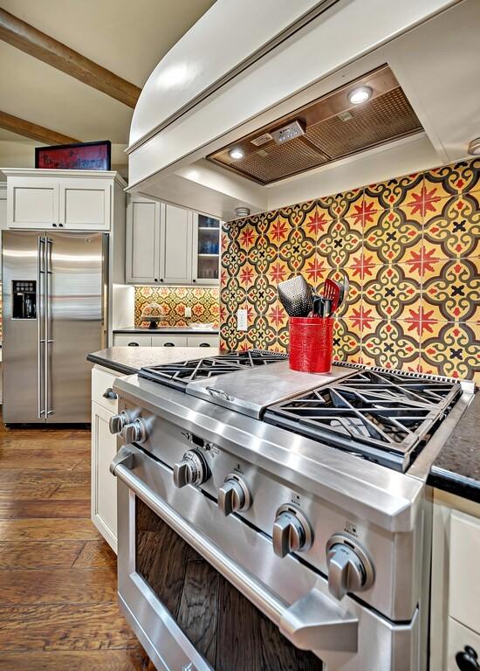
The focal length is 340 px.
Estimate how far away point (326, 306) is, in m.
1.132
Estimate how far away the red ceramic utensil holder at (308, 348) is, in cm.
108.9
